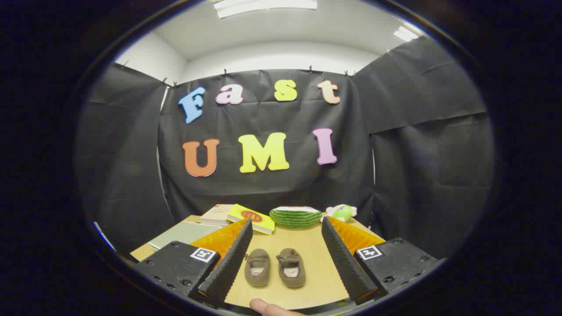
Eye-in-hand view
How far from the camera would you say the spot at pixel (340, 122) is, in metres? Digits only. 1.077
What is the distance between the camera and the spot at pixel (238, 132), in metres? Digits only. 1.041
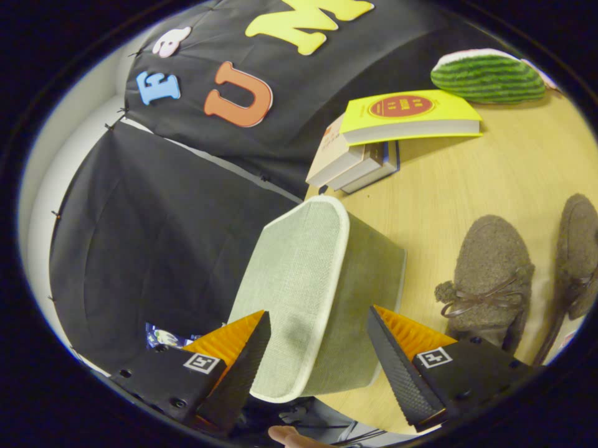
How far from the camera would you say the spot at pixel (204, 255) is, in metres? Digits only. 0.988
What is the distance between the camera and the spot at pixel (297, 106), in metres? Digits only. 0.627
